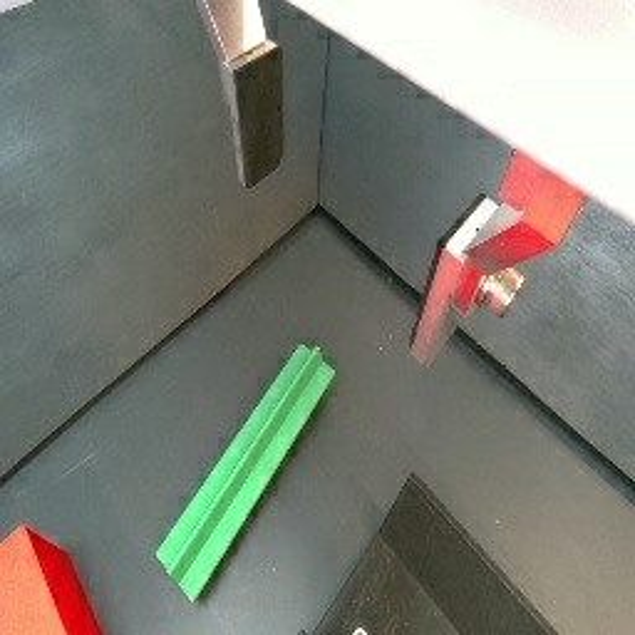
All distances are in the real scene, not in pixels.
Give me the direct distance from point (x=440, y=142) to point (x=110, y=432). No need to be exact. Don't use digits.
Thirty-three centimetres.
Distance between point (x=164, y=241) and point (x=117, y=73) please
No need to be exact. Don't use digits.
Ten centimetres.
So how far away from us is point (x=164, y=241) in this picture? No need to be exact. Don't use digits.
Thirty-three centimetres.
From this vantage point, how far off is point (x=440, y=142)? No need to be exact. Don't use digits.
Thirty-four centimetres.
